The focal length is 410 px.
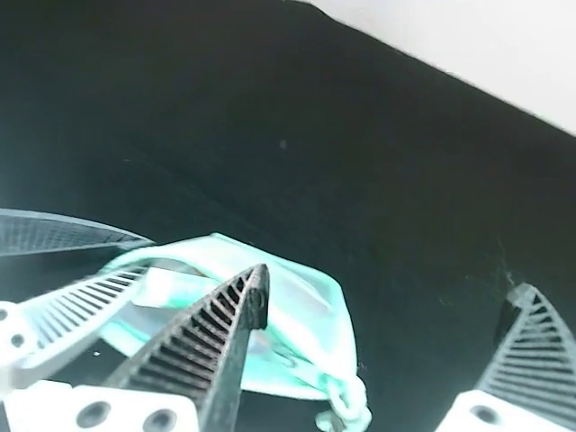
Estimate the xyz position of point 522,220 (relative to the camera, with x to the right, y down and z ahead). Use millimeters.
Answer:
(242, 10, 416)

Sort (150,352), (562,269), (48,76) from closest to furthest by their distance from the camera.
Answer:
(150,352)
(562,269)
(48,76)

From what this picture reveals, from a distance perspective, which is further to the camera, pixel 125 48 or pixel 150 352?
pixel 125 48

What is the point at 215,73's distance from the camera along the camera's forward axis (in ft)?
1.751

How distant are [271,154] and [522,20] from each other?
279mm

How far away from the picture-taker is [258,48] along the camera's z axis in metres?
0.557

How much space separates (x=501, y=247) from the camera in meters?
0.401

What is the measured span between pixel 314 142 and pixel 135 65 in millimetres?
270

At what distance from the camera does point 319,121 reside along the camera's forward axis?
488 millimetres

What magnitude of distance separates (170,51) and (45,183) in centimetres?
24.0

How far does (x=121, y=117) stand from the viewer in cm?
49.7

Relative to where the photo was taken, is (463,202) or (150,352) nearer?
(150,352)

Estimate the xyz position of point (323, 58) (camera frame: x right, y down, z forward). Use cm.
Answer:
(5.2, -20.0, 54.1)

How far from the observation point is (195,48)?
1.835 feet

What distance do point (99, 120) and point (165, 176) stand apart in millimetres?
125

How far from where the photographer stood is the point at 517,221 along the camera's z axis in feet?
1.360

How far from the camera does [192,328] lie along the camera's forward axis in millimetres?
100
